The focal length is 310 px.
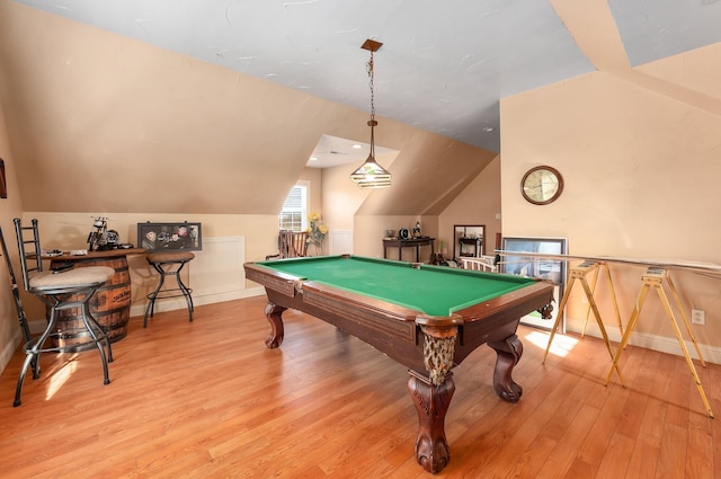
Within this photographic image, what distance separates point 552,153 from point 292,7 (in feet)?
9.67

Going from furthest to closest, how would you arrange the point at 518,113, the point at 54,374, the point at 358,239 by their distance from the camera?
1. the point at 358,239
2. the point at 518,113
3. the point at 54,374

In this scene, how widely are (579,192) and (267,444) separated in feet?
11.8

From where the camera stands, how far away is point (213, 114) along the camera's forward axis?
10.9 ft

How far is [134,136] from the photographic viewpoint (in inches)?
126

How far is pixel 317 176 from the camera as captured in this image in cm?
663

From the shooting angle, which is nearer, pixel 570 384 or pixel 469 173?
pixel 570 384

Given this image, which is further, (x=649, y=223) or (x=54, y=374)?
(x=649, y=223)

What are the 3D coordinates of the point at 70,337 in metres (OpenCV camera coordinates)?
(-2.64, 0.89, 2.85)

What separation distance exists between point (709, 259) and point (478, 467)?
9.19 feet

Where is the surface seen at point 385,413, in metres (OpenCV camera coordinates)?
(0.16, 1.12, 2.02)

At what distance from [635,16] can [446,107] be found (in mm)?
2178

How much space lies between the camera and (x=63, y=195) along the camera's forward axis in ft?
11.3

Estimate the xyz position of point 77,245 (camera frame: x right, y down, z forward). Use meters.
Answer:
(-3.30, 0.07, 3.65)

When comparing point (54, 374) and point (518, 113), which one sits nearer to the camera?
point (54, 374)

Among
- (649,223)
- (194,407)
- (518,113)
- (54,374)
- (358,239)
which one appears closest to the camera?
(194,407)

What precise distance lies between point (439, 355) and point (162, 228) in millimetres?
3908

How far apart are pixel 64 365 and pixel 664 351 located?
17.4 feet

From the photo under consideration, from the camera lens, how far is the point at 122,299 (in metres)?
3.16

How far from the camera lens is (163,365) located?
265 centimetres

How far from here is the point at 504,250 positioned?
379 centimetres

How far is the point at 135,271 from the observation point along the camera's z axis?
4.04 m

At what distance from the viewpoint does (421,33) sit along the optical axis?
2.41 meters
